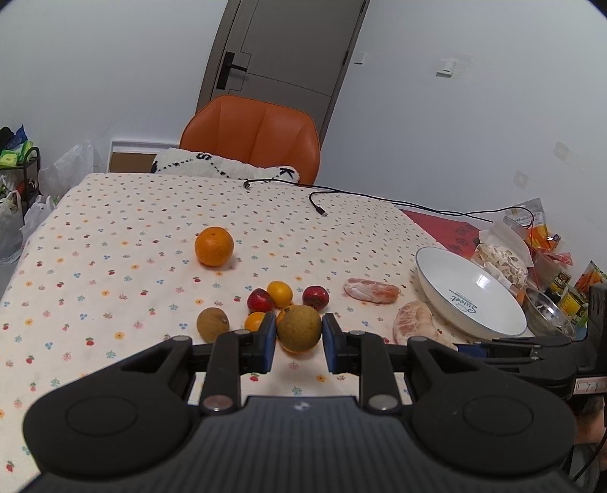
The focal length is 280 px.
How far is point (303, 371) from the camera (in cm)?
21.3
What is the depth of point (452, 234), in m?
0.71
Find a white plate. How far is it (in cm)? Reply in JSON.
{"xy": [460, 290], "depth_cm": 40.6}
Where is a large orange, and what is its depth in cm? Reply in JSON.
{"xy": [213, 247], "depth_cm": 27.5}
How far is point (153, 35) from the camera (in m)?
1.05
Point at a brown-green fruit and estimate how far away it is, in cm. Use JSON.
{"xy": [211, 322], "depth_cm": 20.1}
